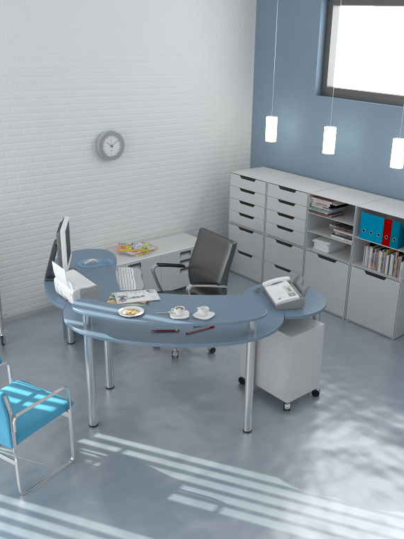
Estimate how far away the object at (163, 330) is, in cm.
396.7
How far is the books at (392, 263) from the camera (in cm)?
565.1
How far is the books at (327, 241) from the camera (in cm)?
623.7
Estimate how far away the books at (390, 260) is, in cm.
568.3
